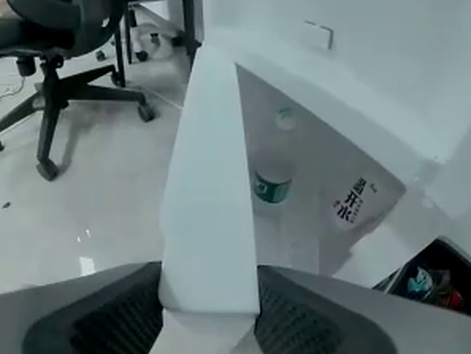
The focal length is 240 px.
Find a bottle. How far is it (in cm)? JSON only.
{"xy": [275, 156], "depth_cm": 36.9}
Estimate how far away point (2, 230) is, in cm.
51.7
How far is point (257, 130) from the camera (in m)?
0.367
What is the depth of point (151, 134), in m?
0.790
